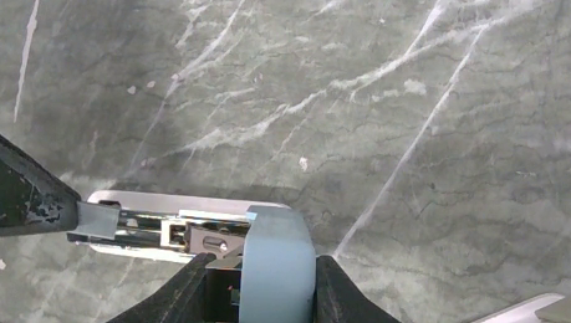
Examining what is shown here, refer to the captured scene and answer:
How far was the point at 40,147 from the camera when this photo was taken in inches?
10.97

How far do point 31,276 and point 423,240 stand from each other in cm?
20.0

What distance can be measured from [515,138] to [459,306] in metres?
0.067

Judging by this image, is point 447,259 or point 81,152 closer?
point 447,259

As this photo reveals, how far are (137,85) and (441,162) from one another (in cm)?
14.5

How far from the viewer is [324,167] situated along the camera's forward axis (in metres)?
0.226

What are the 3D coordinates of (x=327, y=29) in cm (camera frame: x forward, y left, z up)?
(22.9, -1.8, 5.5)

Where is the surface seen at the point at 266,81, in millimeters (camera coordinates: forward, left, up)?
(237, 8, 34)

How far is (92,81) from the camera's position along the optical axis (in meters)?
0.269

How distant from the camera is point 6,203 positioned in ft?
0.645

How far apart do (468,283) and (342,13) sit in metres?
0.120

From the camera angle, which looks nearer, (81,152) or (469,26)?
(469,26)

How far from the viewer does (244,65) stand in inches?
9.50

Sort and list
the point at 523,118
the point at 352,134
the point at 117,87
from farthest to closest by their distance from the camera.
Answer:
1. the point at 117,87
2. the point at 352,134
3. the point at 523,118

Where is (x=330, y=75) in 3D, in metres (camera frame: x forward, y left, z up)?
(0.228, -0.019, 0.036)

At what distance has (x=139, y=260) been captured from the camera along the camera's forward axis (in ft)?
0.834

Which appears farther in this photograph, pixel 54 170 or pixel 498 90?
pixel 54 170

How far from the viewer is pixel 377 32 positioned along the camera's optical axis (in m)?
0.222

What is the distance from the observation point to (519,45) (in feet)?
0.666

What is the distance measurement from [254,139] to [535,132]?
0.112 metres

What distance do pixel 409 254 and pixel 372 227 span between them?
0.059 ft

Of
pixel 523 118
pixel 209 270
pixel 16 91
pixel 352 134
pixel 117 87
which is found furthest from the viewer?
pixel 16 91

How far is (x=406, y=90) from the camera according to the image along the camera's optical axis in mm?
216
